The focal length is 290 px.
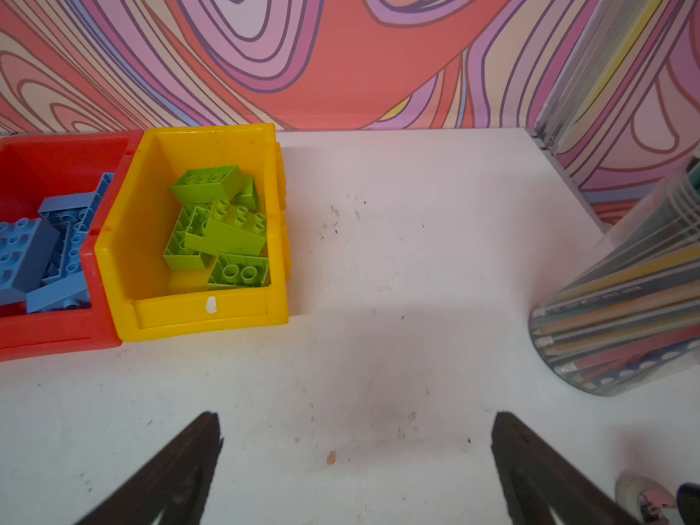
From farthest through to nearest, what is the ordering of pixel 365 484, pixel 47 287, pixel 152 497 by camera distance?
pixel 47 287, pixel 365 484, pixel 152 497

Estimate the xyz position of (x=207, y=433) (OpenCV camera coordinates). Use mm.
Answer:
(-42, 47, 88)

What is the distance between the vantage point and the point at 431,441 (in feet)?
0.692

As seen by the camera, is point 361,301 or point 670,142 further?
point 670,142

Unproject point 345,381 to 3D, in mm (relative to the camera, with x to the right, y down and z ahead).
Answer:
(-3, 88, 233)

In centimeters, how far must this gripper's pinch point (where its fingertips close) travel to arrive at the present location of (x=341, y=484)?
13.2

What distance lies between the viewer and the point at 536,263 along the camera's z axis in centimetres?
31.1

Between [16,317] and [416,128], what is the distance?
0.507 meters

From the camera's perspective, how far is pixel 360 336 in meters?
0.255

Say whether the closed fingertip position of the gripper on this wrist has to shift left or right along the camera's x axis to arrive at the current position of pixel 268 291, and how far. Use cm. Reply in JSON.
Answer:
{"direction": "left", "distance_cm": 6.5}

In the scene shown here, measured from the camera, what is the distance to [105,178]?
28.2 cm

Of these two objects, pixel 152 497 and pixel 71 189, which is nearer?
pixel 152 497

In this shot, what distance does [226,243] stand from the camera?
0.263 metres

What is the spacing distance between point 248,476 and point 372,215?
9.93 inches

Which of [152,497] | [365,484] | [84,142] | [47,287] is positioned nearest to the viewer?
[152,497]

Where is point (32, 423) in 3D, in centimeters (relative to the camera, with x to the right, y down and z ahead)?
(-22.0, 10.4, 20.8)

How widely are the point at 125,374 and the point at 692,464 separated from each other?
1.397 ft

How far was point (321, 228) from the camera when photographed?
327mm

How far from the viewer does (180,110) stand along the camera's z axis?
437 mm

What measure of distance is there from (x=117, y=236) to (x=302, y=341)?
0.155 m

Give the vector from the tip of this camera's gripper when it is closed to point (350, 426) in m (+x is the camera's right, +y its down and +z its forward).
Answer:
(-0.002, 0.061, 0.120)

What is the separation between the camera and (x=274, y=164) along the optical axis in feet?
0.887

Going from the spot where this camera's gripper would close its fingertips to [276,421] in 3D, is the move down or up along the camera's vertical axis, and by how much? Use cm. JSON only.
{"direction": "down", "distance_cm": 5.7}

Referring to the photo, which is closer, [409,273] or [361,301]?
[361,301]

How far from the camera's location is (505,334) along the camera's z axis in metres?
0.261

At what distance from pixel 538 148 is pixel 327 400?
1.528ft

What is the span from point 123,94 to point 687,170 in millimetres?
588
